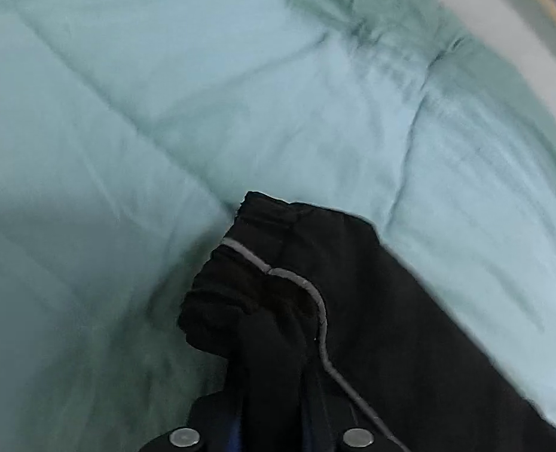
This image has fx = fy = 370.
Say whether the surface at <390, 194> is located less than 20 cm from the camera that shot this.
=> No
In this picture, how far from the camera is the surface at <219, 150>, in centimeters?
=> 17.5 cm
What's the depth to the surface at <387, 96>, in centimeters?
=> 31.9 cm
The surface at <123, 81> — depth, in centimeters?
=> 15.8 cm
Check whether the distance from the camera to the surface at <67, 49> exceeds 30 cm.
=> No
